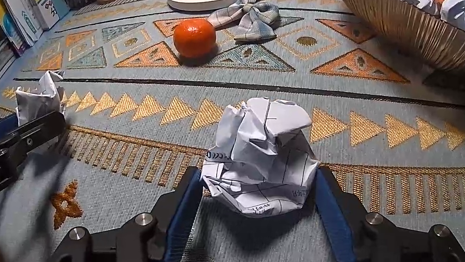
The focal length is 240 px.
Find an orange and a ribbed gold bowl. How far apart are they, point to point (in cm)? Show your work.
Orange: at (195, 38), depth ≈ 19.3 cm
Ribbed gold bowl: at (425, 32), depth ≈ 12.0 cm
Gap across the image ≈ 16.0 cm
Depth gap = 19.3 - 12.0 = 7.3 cm
Distance = sqrt(gap across the image^2 + depth gap^2) = sqrt(16.0^2 + 7.3^2) = 17.6 cm
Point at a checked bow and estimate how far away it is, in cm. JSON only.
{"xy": [249, 18], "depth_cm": 23.2}
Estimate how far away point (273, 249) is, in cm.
10.8
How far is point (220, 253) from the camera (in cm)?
10.9
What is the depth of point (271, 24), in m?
0.24
